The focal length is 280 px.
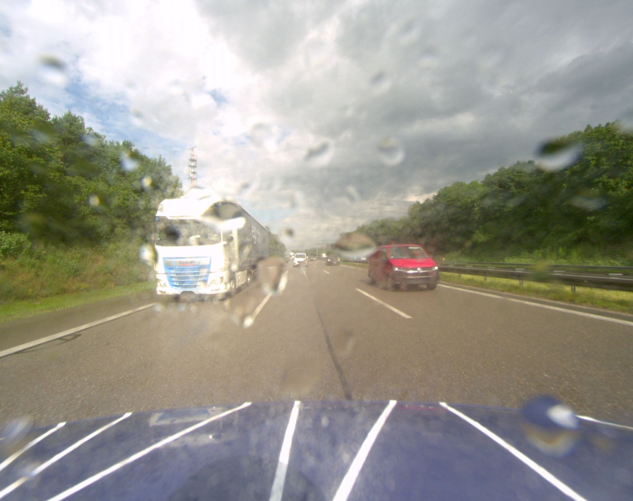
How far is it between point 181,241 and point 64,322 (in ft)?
14.4

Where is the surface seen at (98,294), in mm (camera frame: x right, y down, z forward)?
(-11958, 2384, 14513)

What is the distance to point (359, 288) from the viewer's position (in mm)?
13311

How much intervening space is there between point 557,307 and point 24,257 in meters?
22.6

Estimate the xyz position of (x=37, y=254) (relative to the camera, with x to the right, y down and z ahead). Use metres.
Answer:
(-14.79, 0.23, 13.90)

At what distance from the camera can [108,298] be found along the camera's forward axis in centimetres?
1219

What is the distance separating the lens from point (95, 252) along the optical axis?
1831 cm

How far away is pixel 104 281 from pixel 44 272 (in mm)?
3389

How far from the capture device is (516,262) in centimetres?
3839

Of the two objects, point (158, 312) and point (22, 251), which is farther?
point (22, 251)

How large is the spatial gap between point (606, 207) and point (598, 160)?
569cm

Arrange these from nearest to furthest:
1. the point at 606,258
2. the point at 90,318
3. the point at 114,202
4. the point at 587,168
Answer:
the point at 90,318, the point at 114,202, the point at 606,258, the point at 587,168

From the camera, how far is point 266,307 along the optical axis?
29.8ft

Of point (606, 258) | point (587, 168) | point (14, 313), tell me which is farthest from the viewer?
point (587, 168)

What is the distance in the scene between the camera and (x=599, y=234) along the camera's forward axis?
3559 centimetres

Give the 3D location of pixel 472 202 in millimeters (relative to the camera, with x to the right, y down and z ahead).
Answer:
(31429, -9766, 60506)

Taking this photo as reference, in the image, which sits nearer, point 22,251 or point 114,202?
point 22,251

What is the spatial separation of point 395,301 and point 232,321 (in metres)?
5.32

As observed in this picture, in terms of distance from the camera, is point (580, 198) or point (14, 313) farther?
point (580, 198)

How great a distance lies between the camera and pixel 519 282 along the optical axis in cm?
1062

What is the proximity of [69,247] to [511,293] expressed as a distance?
78.8ft

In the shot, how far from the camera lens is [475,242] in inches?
2360

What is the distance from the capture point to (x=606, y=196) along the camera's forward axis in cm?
3691
